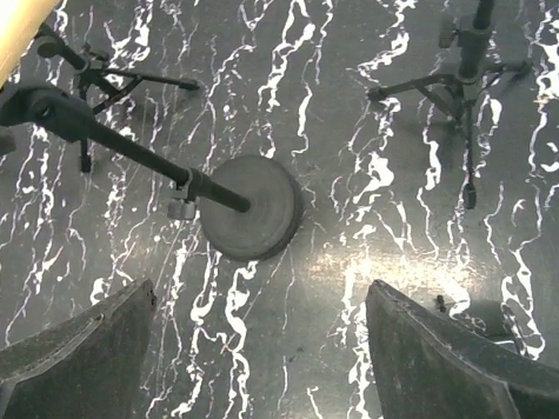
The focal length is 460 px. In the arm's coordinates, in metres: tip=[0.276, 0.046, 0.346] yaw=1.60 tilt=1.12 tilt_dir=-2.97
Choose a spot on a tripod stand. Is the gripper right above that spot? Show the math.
Tripod stand: pixel (456, 98)
Spot straight below the gripper: (350, 326)
Gap right in the image: about 0.106 m
Gap up in the image: about 0.191 m
Image right, in the arm's axes = (cos(yaw), sin(yaw)) = (cos(1.60), sin(1.60)) = (-0.029, 1.000)
Image up, in the arm's axes = (-sin(yaw), cos(yaw)) = (-1.000, -0.029)
Move = gap right * image right + gap up * image up = 0.106 * (-0.029, 1.000) + 0.191 * (-1.000, -0.029) = (-0.194, 0.100) m
Goal = tip + move = (0.276, 0.046) + (-0.194, 0.100) = (0.082, 0.146) m
Length of the move = sqrt((-0.194)^2 + 0.100^2) = 0.218 m
Lined up (within 0.02 m)? 0.218 >= 0.02, so no
